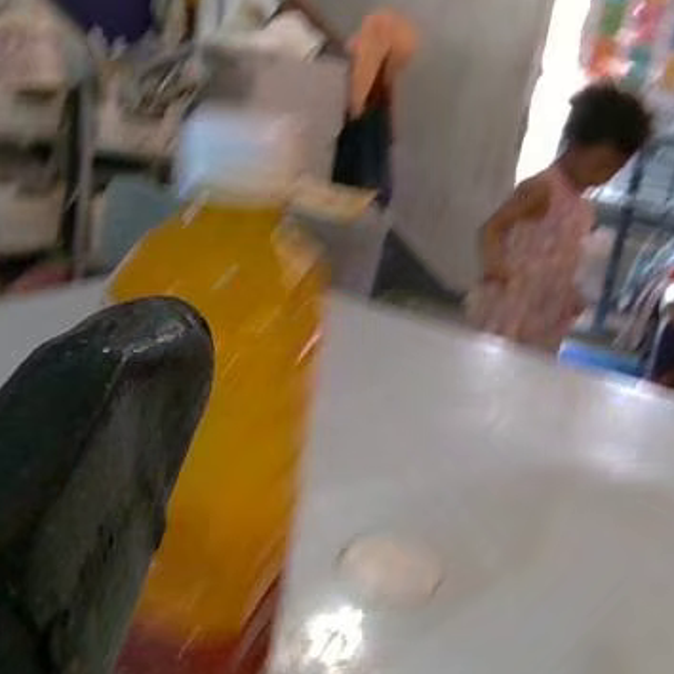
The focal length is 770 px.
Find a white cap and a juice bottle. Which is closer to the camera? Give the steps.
White cap: at (237, 151), depth ≈ 18.6 cm
Juice bottle: at (191, 669), depth ≈ 20.8 cm
Depths: 18.6 < 20.8
Closer: white cap
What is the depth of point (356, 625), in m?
0.31
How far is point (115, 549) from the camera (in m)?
0.07
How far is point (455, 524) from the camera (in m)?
0.40
